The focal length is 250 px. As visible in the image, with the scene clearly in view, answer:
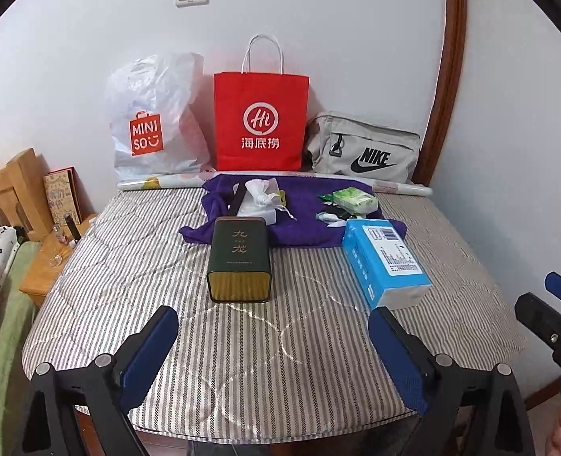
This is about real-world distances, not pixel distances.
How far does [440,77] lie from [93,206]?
134.4 cm

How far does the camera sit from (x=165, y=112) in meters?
0.470

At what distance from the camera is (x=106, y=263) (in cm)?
35.3

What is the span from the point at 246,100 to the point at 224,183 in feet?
0.700

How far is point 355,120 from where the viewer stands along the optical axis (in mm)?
595

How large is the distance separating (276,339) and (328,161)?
1.602 ft

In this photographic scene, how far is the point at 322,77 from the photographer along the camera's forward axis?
1.990 feet

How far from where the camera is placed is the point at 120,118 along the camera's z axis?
1.528 ft

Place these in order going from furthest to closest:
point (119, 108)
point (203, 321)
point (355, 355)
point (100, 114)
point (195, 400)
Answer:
point (100, 114) > point (119, 108) > point (203, 321) > point (355, 355) > point (195, 400)

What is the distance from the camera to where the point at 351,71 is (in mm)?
600

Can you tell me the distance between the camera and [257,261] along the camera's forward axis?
0.305 metres

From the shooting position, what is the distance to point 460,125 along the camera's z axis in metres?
0.602

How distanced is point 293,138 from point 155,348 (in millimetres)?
601

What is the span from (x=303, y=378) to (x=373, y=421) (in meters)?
0.104

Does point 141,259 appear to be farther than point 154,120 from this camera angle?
No

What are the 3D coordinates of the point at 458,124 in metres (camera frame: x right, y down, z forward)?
(0.599, -0.355, 0.610)

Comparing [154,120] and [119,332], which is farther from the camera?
[154,120]

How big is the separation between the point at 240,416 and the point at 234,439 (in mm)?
29

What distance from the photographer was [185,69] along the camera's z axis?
0.454 meters

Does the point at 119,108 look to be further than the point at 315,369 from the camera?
Yes

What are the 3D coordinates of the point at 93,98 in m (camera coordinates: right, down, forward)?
(-0.569, -0.411, 0.513)

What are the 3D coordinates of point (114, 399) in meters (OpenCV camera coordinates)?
(-0.047, 0.048, 0.045)

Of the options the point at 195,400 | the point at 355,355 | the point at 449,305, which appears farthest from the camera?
the point at 449,305
